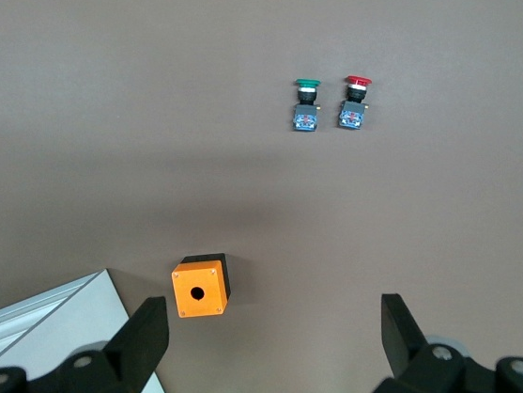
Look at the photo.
fingertip-to-red cap located at (x=356, y=80) distance: 17.4 in
the orange box located at (x=199, y=279) lateral offset from jaws: 5.5 in to the left
forward gap from fingertips along the approach axis to the orange box located at (x=199, y=279): 15.2 in
